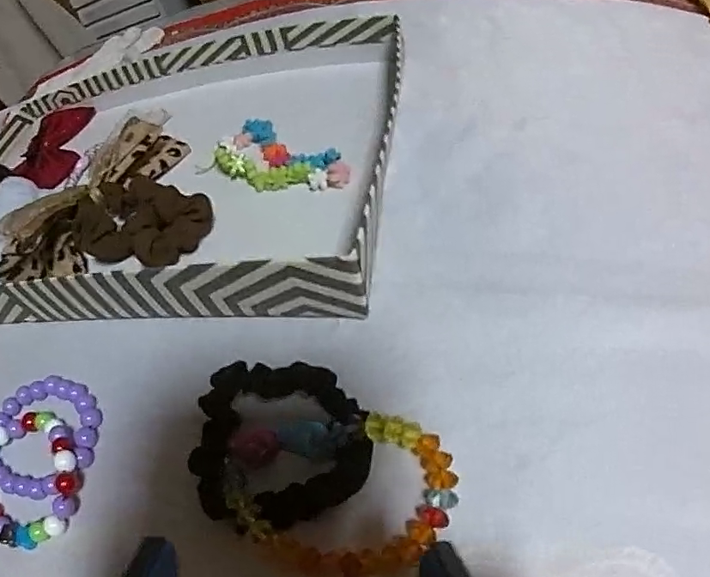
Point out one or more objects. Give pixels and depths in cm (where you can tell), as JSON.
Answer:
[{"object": "flower-bead bracelet", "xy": [282, 161]}, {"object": "black scrunchie", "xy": [282, 449], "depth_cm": 17.8}, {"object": "amber bead bracelet", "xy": [385, 549]}]

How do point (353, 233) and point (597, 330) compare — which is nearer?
point (597, 330)

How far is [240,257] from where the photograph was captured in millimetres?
244

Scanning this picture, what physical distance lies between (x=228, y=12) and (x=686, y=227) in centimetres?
48.0

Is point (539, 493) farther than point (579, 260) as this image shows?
No

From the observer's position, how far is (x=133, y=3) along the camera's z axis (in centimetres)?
95.5

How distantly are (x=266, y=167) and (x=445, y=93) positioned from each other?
0.399ft

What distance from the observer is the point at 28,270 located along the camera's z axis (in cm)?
23.2

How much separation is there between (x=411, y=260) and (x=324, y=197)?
61 millimetres

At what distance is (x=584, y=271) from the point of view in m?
0.21

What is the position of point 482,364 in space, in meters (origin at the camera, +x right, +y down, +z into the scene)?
(0.047, 0.026, 0.189)

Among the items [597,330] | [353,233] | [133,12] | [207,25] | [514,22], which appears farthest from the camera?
[133,12]

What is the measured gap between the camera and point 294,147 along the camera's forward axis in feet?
0.96

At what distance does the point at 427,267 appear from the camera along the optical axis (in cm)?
22.3

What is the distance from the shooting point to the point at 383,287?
0.720 feet

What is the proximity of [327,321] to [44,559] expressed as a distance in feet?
0.50

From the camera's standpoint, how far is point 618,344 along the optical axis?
0.18 metres

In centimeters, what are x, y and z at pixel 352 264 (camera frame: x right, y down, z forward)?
(-0.1, -0.9, 18.3)
